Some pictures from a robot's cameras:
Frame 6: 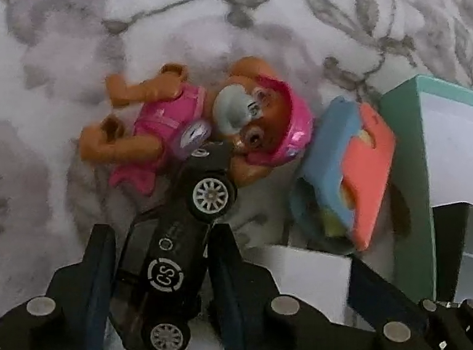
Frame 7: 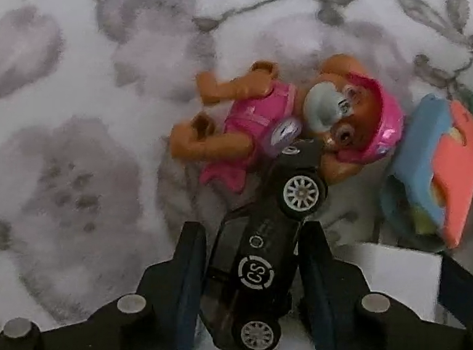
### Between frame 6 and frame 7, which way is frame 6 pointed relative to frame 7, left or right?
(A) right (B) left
A

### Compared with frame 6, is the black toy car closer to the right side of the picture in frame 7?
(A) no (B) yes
B

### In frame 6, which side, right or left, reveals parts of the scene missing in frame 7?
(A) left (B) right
B

